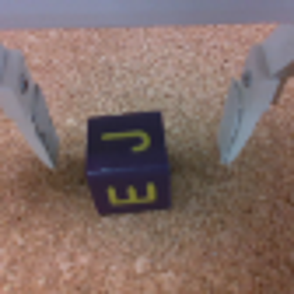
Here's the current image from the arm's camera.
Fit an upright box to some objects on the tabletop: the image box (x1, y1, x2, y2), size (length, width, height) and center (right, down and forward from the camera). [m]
- purple letter cube: [88, 112, 172, 214], [0.036, 0.034, 0.037], [-0.008, 0.009, 0.173] m

